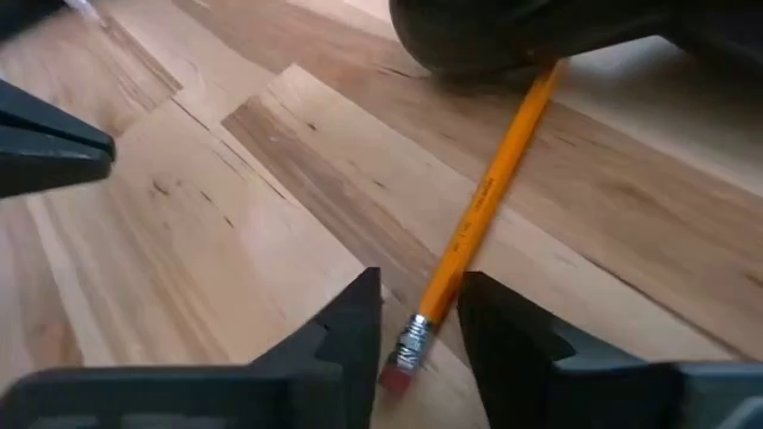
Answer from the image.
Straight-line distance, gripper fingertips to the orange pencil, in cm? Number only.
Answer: 3
